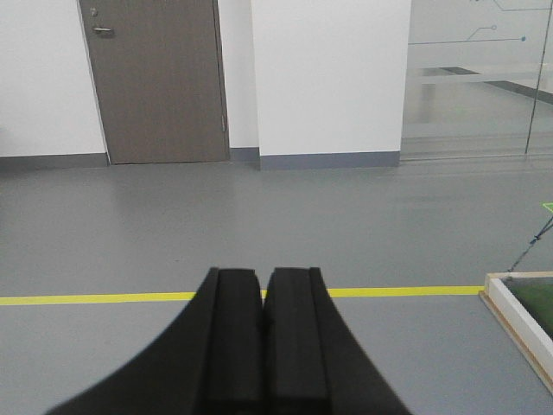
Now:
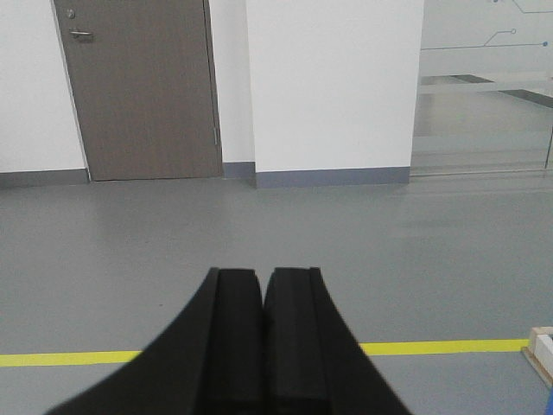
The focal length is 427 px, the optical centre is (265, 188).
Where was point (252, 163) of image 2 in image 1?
[257, 148]
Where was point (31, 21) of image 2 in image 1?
[58, 18]
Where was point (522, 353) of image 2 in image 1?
[479, 295]
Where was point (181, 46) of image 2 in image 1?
[193, 41]
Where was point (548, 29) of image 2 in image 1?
[527, 25]
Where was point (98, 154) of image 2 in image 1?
[117, 140]
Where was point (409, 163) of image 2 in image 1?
[399, 148]
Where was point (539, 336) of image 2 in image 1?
[491, 280]
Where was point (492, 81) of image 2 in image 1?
[477, 73]
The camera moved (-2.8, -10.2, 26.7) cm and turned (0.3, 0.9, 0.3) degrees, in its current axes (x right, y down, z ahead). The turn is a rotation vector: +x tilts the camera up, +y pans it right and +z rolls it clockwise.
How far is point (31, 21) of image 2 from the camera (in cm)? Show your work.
Same point in image 1: (58, 18)
Lens distortion: small
Without the rotation = (58, 18) rotated by (-0.3, -0.9, -0.3) degrees = (49, 20)
Parallax in x = 49 - 31 = 18 px
Pixels from centre = 49 - 265 = -216 px
Depth = (focal length × move right - pixels from centre × move ahead) / parallax = (427 × (-2.8) - (-216) × 26.7) / 18 = (-1195.6 - (-5767.2)) / 18 = 4571.6 / 18 = 254.0 cm
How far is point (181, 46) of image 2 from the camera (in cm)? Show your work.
Same point in image 1: (193, 41)
Lens distortion: small
Without the rotation = (193, 41) rotated by (-0.3, -0.9, -0.3) degrees = (185, 43)
Parallax in x = 185 - 181 = 4 px, too small to triangulate
Estimated depth ≈ 260.8 cm
